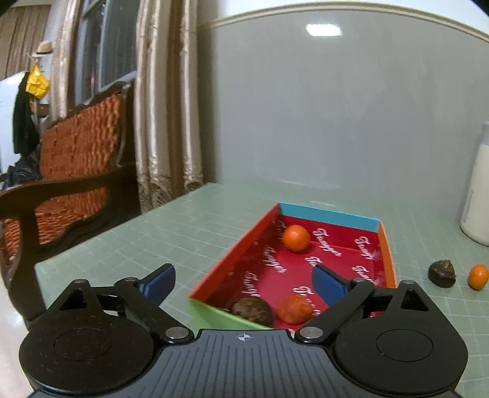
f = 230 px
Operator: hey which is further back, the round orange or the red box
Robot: the round orange
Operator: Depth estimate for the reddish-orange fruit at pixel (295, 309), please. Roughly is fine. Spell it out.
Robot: eight inches
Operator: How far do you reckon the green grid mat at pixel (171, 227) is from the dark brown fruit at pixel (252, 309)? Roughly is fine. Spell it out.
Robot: ten inches
